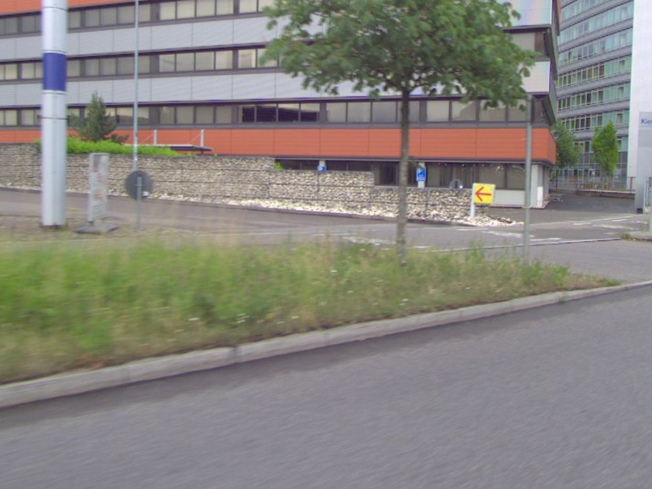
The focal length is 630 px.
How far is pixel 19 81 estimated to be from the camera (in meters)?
53.7

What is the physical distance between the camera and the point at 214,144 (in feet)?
155

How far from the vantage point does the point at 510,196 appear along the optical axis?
40.8 meters

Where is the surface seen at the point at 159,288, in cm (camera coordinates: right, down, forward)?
(-163, 41, 618)

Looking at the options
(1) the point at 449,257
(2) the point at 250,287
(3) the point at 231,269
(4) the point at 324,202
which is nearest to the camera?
(2) the point at 250,287

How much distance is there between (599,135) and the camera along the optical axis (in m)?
79.4

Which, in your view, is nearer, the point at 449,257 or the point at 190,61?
the point at 449,257

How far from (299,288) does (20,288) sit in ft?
9.67

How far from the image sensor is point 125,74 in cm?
5002

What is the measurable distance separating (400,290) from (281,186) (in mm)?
16264

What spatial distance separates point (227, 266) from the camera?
787 centimetres

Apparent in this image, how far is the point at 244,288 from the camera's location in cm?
706

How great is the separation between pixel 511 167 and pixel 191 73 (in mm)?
24433

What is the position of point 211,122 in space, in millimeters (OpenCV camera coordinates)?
(-8805, -8977, 47672)

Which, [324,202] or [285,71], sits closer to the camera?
[285,71]

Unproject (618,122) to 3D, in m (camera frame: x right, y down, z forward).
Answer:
(36.22, -14.63, 79.15)

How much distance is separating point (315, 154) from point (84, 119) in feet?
57.0

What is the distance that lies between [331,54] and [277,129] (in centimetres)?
3750

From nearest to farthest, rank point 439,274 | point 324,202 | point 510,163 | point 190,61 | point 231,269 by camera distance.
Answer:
point 231,269 < point 439,274 < point 324,202 < point 510,163 < point 190,61

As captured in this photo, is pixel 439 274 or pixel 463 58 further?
pixel 439 274

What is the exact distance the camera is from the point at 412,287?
319 inches

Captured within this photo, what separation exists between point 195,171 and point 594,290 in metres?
18.2

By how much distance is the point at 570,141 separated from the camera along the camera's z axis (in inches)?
2443
